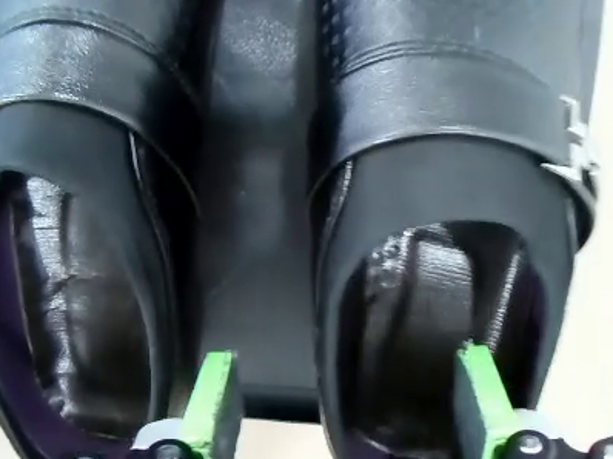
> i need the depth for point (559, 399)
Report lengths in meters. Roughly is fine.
0.29
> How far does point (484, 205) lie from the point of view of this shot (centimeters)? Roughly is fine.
12
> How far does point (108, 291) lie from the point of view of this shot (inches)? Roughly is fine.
7
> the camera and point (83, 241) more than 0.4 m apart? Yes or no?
no
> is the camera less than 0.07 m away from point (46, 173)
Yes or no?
no
